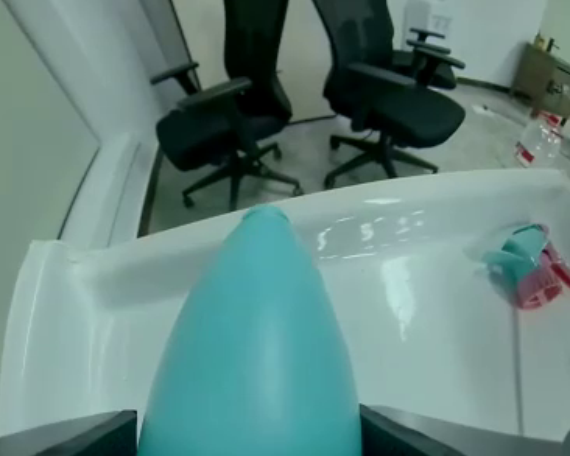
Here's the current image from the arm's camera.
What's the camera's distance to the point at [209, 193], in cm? 150.1 cm
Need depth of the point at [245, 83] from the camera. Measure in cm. 77.2 cm
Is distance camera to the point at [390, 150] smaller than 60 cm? No
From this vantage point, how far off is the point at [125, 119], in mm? 1366 mm
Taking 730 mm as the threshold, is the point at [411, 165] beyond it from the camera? Yes
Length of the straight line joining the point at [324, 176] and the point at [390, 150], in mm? 404 mm
